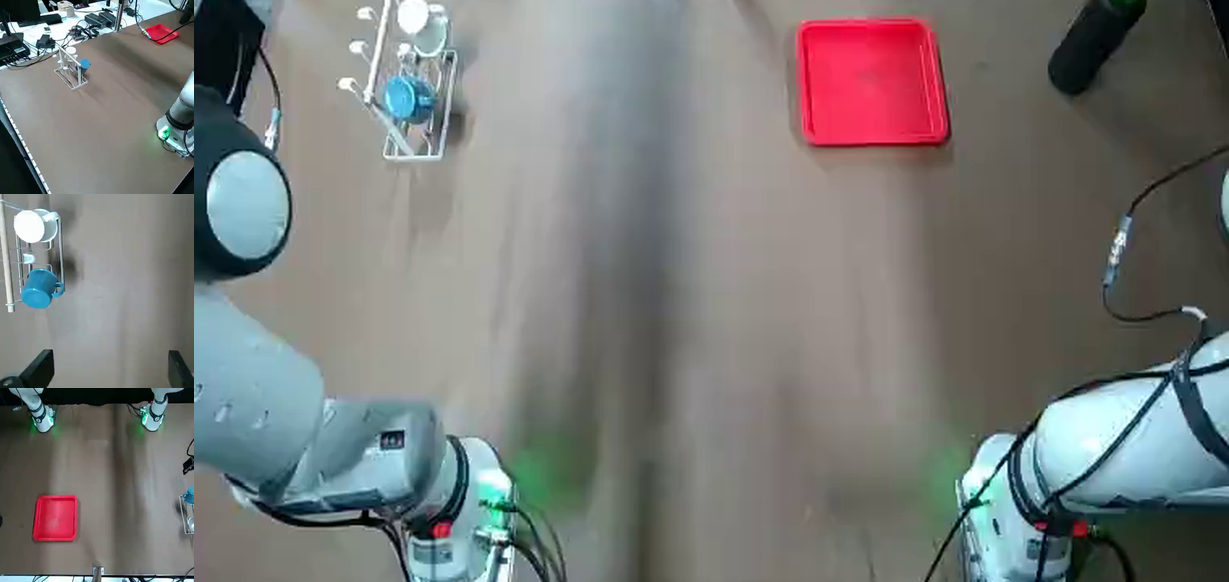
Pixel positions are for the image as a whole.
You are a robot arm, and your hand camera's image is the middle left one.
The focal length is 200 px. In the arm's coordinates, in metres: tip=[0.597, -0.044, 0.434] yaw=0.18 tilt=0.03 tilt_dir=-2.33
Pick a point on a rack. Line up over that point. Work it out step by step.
Rack: at (4, 252)
Going straight down, the gripper lands at: (125, 286)
Gap right in the picture ≈ -0.242 m
Gap up in the picture ≈ 0.094 m
Picture right, in the arm's axes = (cos(yaw), sin(yaw)) = (cos(0.18), sin(0.18)) = (0.984, 0.179)
Picture up, in the arm's axes = (-sin(yaw), cos(yaw)) = (-0.179, 0.984)
Move = gap right × picture right + gap up × picture up = -0.242 × (0.984, 0.179) + 0.094 × (-0.179, 0.984) = (-0.255, 0.049) m
Target = tip + move = (0.597, -0.044) + (-0.255, 0.049) = (0.342, 0.005) m
Distance to move = √((-0.255)² + 0.049²) = 0.260 m
Lined up before moving (within 0.02 m)? 0.260 ≥ 0.02, so no
